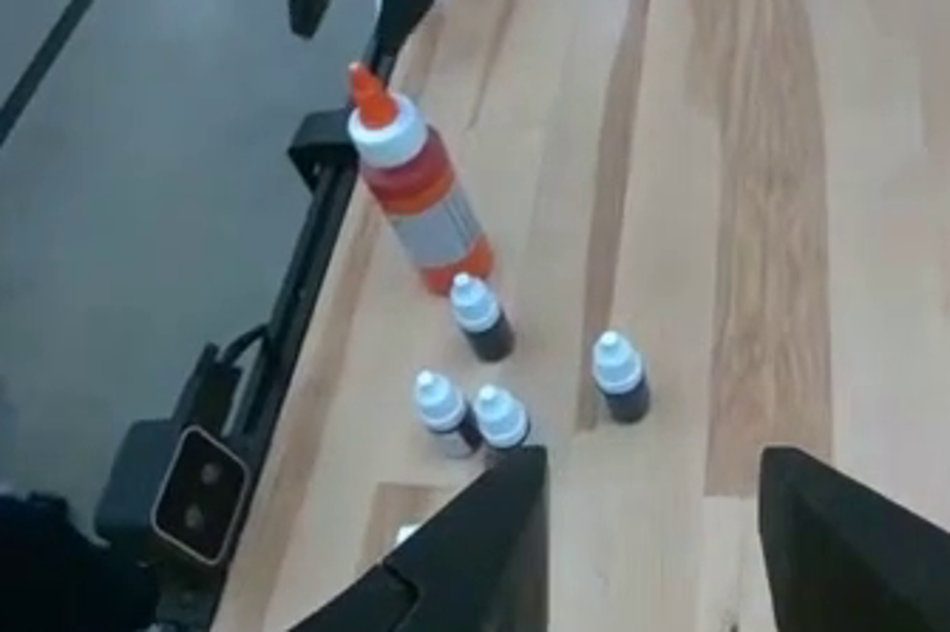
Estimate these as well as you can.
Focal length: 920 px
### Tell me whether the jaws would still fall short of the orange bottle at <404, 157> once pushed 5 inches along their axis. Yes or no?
Yes

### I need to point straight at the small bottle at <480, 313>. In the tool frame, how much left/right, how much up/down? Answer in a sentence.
The alignment correction needed for the small bottle at <480, 313> in the gripper's own frame is 4.5 centimetres to the left and 7.0 centimetres down.

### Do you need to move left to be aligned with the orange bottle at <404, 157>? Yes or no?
Yes

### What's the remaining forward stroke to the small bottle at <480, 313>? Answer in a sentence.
The approach depth from the fingertips to the small bottle at <480, 313> is about 25.0 centimetres.

